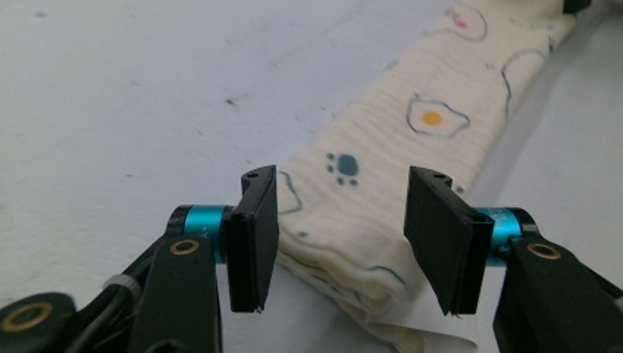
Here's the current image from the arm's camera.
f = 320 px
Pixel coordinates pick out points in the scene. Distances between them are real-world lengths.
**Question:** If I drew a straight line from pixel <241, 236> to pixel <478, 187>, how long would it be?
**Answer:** around 13.3 cm

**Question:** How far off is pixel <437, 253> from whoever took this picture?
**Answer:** around 8.1 cm

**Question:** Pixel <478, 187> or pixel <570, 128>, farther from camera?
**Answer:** pixel <570, 128>

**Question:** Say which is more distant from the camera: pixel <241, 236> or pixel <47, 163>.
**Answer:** pixel <47, 163>

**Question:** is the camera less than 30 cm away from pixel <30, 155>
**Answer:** yes

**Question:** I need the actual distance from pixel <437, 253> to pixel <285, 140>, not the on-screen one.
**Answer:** around 10.5 cm

